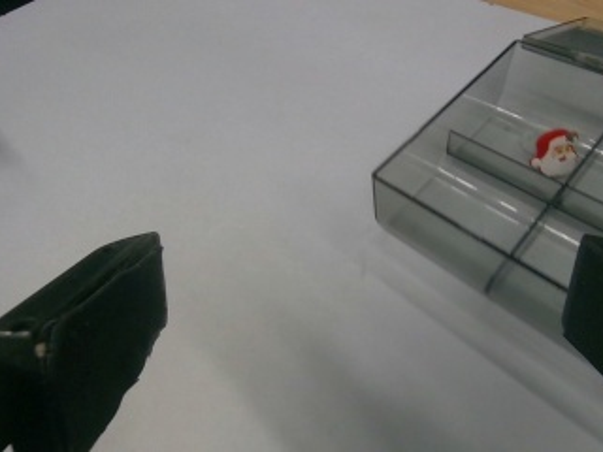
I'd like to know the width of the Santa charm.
18mm.
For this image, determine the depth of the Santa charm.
207mm.
